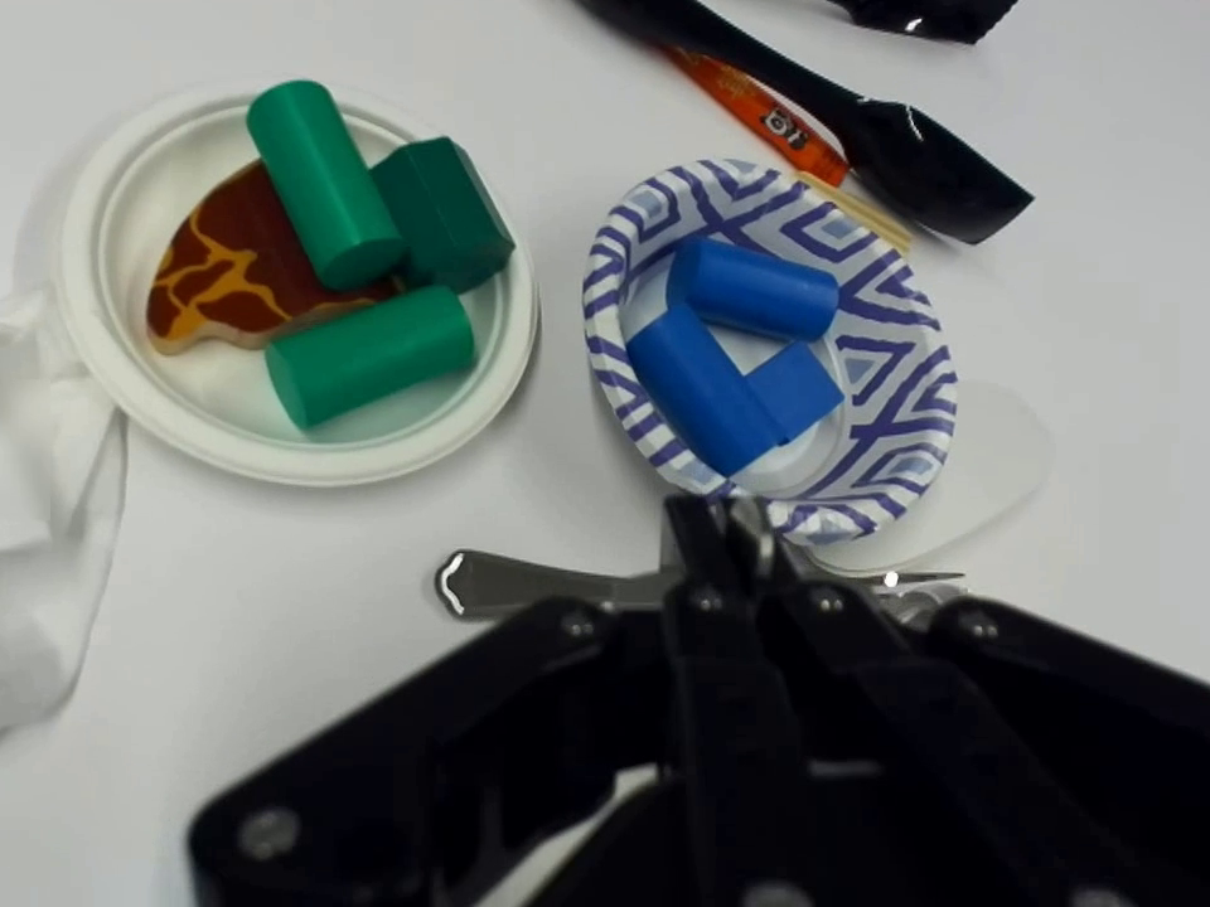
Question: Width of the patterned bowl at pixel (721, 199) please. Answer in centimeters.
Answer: 14.3cm.

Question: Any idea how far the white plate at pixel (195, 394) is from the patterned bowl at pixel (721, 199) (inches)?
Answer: 8.0in.

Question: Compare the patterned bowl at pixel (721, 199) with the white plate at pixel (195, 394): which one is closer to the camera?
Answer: The white plate.

